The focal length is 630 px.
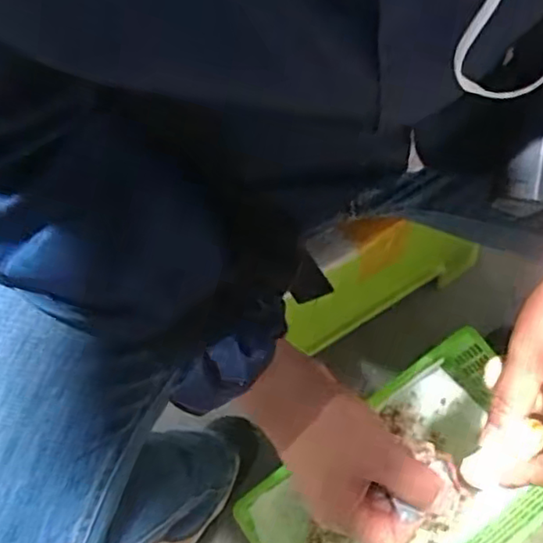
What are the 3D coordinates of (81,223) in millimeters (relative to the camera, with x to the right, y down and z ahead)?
(-96, -24, 327)

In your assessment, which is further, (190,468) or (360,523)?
(190,468)

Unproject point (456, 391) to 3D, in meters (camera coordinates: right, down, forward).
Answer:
(0.235, 0.153, 0.775)

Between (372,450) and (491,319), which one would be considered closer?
(372,450)

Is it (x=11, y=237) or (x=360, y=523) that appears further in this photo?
(x=360, y=523)

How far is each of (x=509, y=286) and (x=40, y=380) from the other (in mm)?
658

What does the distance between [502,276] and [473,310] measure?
0.061 m

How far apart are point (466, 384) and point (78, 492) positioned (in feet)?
1.834

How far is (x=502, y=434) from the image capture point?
35.9cm

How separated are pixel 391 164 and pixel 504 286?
1.677 feet

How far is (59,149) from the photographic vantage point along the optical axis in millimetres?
306

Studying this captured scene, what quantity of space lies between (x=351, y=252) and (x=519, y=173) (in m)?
0.200

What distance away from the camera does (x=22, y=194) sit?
0.305 m

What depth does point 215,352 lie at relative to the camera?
333 millimetres

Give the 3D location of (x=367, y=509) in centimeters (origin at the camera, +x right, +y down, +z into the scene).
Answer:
(5.6, 14.0, 35.7)

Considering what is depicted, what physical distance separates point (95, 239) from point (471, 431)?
0.586 meters

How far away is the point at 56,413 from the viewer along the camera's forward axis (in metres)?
0.345

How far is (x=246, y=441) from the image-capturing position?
2.407 feet

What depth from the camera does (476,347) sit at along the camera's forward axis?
0.698m

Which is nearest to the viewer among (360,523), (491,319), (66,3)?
(66,3)

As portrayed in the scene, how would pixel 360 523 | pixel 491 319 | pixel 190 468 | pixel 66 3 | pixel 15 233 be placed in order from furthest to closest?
pixel 491 319
pixel 190 468
pixel 360 523
pixel 15 233
pixel 66 3

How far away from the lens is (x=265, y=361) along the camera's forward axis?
1.078ft

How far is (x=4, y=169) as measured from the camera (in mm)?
296
